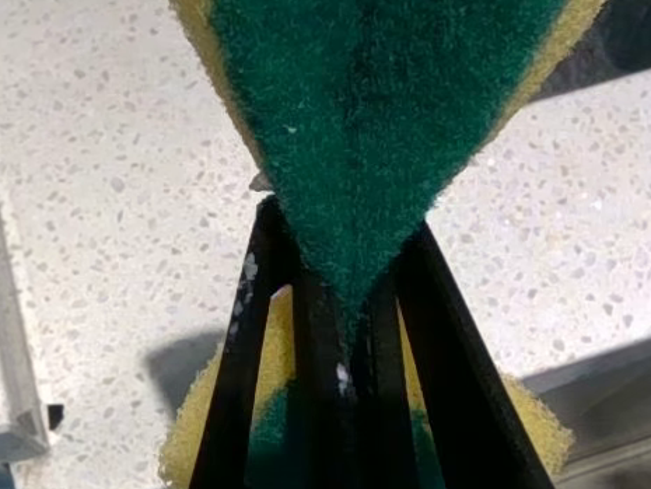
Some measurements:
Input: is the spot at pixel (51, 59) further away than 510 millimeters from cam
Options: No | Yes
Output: No
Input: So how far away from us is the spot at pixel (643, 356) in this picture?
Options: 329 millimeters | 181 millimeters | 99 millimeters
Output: 329 millimeters
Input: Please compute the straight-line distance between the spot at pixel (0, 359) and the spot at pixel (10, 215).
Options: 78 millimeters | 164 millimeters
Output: 78 millimeters
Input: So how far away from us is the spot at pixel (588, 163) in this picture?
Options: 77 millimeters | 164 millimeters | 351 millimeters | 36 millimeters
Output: 351 millimeters
